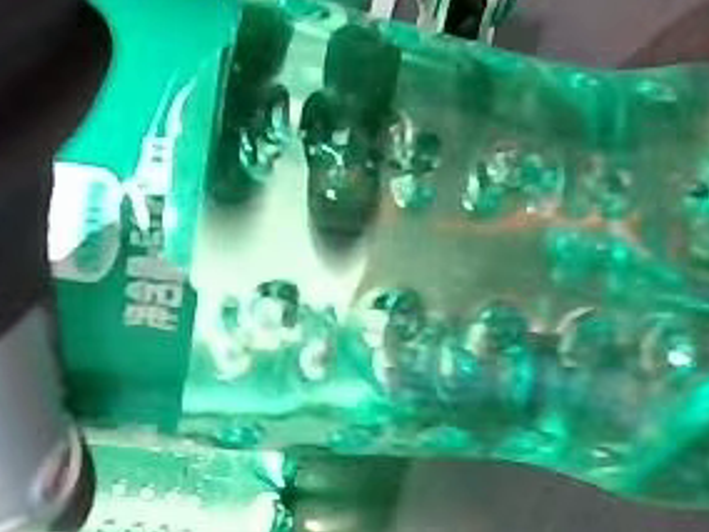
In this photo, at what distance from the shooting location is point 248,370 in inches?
3.67

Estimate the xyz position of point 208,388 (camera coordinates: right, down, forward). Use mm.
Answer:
(-18, 15, 94)

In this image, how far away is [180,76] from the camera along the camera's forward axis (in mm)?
89

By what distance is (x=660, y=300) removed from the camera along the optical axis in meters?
0.104

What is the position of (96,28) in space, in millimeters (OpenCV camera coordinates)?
(-20, -19, 60)

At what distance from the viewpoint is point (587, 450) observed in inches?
4.41

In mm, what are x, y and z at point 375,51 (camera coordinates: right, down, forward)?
(2, -27, 101)

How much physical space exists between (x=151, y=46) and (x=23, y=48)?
0.039 meters

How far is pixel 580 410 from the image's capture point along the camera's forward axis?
4.18 inches

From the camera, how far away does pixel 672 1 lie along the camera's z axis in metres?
0.192

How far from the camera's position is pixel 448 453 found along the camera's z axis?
111mm

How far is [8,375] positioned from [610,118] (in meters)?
0.081

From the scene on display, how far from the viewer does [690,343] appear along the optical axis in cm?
10.4

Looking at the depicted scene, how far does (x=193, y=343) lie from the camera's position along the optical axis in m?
0.091
